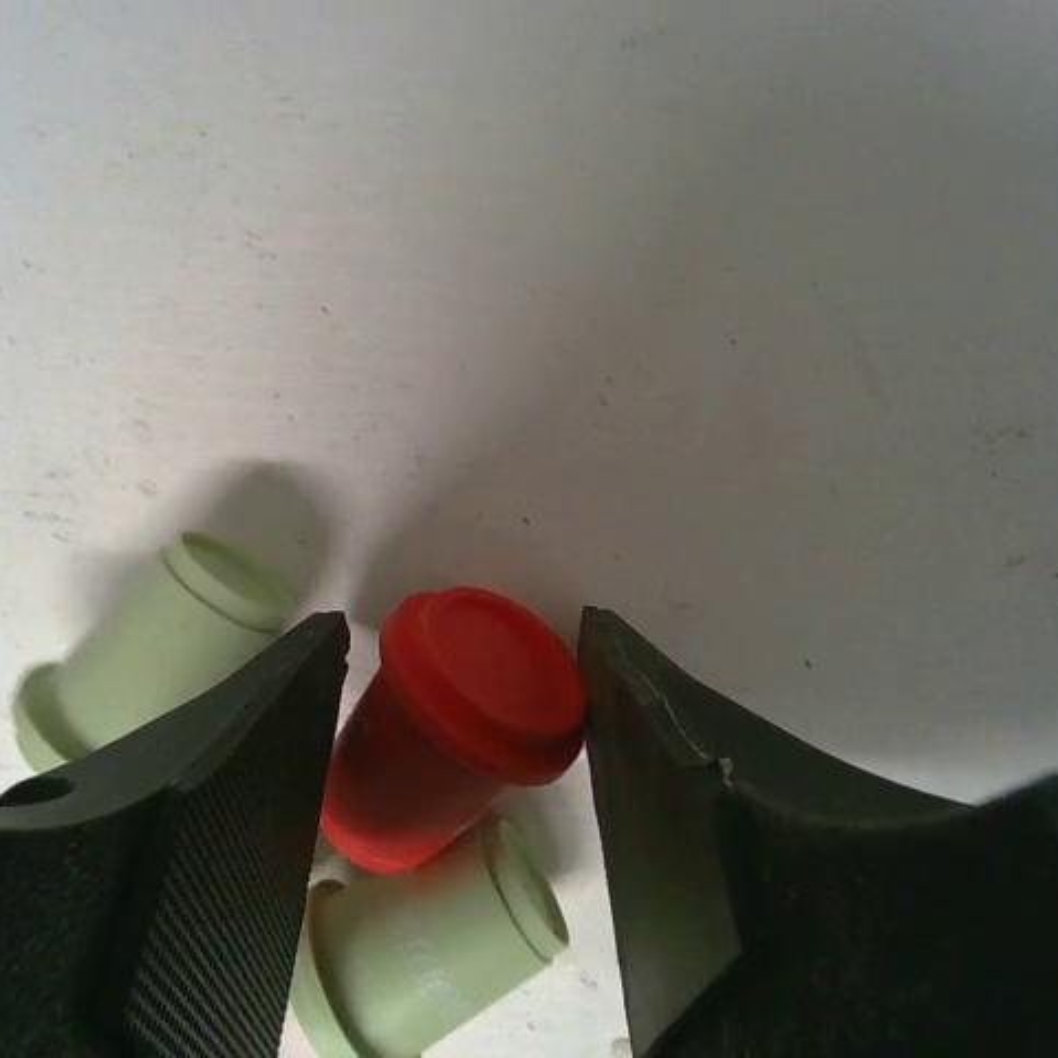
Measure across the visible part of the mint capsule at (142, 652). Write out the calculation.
Actual span ≈ 4.7 cm
Endpoints: (21, 747), (257, 563)
Span in pixels = √((257 - 21)² + (747 - 563)²) = 299 px
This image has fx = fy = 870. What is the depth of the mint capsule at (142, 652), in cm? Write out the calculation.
Depth = focal length × actual span / span in pixels = 870 × 4.7 / 299 = 13.7 cm
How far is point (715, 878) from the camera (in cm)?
6.8
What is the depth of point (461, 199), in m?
0.139
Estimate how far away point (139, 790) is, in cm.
7.6
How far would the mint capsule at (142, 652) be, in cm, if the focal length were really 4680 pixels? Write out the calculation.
Depth = focal length × actual span / span in pixels = 4680 × 4.7 / 299 = 73.6 cm
